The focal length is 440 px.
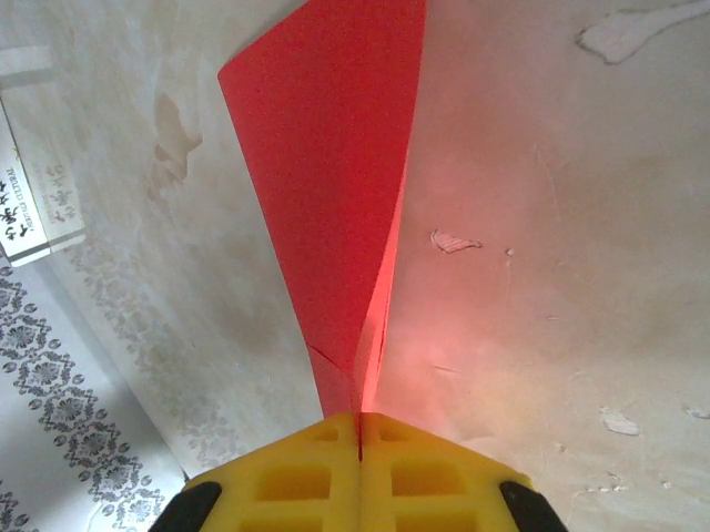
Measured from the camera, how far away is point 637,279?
0.08m

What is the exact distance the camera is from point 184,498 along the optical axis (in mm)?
60

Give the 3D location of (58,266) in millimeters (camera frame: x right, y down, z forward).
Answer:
(-361, -5, 525)

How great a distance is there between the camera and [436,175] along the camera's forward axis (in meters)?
0.10

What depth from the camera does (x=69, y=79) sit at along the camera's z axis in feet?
0.72

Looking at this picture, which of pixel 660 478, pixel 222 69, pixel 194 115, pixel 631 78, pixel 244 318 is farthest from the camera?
pixel 244 318

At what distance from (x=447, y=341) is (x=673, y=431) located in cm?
5.3

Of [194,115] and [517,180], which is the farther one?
[194,115]

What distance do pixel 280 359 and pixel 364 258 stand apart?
0.329 ft

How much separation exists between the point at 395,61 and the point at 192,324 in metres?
0.22

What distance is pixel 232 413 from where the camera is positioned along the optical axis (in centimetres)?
30.6

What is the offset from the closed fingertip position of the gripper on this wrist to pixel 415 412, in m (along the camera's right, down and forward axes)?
(0.020, 0.013, 0.055)

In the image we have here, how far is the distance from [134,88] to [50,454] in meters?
0.60

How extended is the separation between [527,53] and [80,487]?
28.61 inches

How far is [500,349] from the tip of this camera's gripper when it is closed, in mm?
43

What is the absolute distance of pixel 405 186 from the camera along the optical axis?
10.6cm

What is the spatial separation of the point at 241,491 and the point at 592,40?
0.09 metres

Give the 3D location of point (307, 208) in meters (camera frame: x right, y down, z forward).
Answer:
(-0.014, -0.019, 0.131)

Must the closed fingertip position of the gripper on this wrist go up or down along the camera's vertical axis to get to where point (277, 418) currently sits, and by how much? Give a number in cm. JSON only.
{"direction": "down", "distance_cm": 4.8}

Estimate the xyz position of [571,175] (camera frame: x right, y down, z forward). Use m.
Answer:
(0.039, -0.017, 0.079)

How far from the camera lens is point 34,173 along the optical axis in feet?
1.22

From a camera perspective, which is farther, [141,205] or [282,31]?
[141,205]

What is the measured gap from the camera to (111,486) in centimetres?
60.2

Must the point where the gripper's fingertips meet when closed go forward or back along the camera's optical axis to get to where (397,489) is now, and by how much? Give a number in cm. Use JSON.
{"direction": "back", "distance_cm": 2.2}

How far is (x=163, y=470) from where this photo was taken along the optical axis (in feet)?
2.11

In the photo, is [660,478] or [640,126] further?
[660,478]

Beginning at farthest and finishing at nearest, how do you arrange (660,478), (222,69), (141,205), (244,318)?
(141,205) > (244,318) > (222,69) > (660,478)
